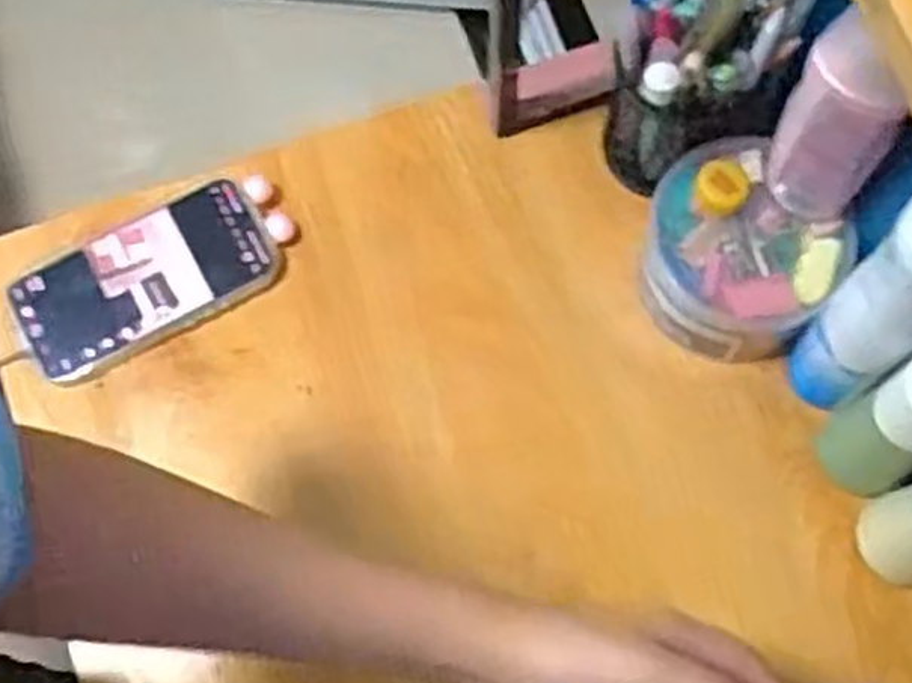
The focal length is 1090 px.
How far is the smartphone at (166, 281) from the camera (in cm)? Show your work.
Edge pixels: (2, 361), (286, 215)
True size parallel to the image plane ~ 20.3 cm
Size in the image = sqrt((286 - 2)**2 + (361 - 215)**2) = 319 px
Depth = focal length * true size / size in the image = 1090 * 20.3 / 319 = 69.4 cm
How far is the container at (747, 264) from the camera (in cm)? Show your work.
Edge pixels: (747, 138), (747, 362)
True size parallel to the image plane ~ 13.8 cm
Size in the image = 362 - 138 = 224 px
Depth = focal length * true size / size in the image = 1090 * 13.8 / 224 = 67.2 cm
